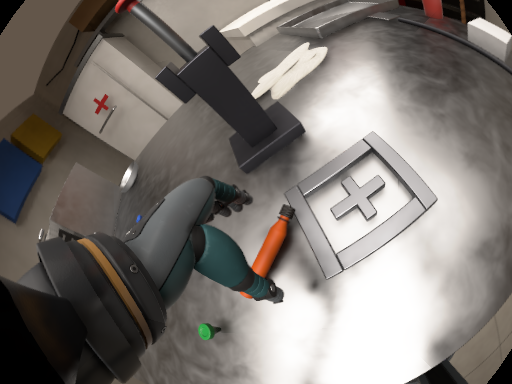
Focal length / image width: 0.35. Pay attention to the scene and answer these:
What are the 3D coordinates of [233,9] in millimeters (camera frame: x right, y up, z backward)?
(-207, 1677, -1046)

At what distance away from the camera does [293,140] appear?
0.971 feet

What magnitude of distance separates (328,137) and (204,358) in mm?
421

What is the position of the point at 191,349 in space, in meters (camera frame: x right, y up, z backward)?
(-0.116, -0.284, -0.224)

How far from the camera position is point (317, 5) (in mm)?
546

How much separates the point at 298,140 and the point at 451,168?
245 millimetres

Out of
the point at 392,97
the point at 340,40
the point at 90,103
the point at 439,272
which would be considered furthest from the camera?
the point at 90,103

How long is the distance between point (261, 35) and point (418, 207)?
952 millimetres

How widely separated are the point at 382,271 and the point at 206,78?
31.1cm

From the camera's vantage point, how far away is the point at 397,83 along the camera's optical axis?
0.22 metres

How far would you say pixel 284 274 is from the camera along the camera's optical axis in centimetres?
21.1

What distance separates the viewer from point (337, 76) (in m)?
0.30

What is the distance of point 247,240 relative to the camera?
0.27 metres

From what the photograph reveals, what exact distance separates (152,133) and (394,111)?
6.990ft

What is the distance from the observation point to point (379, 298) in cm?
13.7

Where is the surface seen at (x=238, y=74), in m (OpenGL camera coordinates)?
(-0.068, 0.459, -0.602)

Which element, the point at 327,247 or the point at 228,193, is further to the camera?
the point at 327,247

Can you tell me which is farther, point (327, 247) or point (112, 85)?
point (112, 85)

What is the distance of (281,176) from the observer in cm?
28.0

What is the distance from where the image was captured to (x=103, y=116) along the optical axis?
1.33 m

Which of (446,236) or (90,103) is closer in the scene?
(446,236)

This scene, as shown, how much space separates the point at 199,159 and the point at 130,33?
250.9 cm

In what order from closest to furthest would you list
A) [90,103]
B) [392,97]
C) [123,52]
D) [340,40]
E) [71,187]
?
[392,97] → [340,40] → [71,187] → [123,52] → [90,103]
